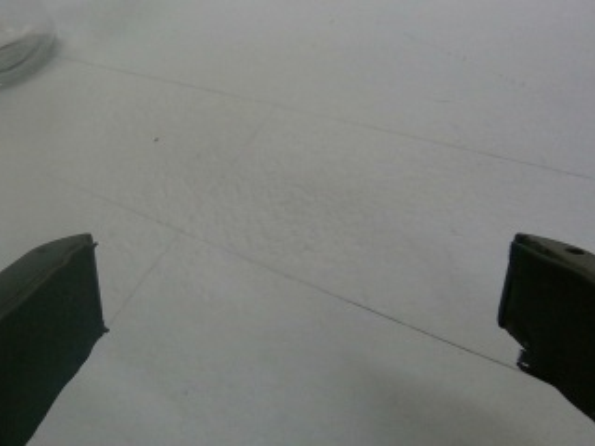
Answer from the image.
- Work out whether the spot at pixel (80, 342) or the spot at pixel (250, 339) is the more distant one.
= spot at pixel (250, 339)
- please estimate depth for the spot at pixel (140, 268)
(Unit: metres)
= 0.170
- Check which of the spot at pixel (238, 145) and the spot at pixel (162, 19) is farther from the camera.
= spot at pixel (162, 19)
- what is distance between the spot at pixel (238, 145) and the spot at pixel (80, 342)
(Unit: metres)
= 0.149
